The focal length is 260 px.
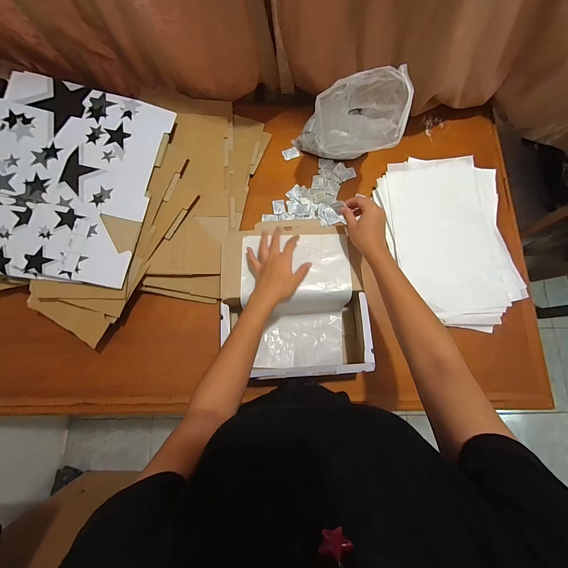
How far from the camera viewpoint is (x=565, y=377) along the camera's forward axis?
4.302ft

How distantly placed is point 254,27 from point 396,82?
314 mm

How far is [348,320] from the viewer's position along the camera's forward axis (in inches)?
23.16

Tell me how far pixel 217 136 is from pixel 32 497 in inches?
77.03

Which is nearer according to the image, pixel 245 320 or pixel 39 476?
pixel 245 320

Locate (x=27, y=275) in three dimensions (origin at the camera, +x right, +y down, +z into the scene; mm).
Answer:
(-515, -17, 527)

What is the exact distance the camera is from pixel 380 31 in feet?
1.662

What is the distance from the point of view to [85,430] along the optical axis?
1273 mm

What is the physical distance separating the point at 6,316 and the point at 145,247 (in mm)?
427

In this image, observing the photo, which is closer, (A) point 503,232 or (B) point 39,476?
(A) point 503,232

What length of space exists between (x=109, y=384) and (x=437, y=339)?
0.635 meters

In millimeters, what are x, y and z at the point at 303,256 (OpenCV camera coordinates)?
(38, -54, 527)

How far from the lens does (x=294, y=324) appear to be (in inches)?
23.40

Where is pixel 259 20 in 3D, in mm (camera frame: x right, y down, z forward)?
(-47, -502, 501)

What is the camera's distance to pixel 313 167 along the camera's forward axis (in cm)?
67.4

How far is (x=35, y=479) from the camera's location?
53.14 inches

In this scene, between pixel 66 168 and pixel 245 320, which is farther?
pixel 66 168

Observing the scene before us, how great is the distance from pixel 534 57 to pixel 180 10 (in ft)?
2.367

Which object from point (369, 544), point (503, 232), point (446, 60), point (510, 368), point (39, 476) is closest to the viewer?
point (369, 544)

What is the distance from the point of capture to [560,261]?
1.244m

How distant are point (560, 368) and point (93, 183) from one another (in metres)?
2.062

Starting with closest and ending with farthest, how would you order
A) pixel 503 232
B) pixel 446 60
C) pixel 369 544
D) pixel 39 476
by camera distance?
pixel 369 544
pixel 446 60
pixel 503 232
pixel 39 476

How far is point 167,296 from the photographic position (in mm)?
607
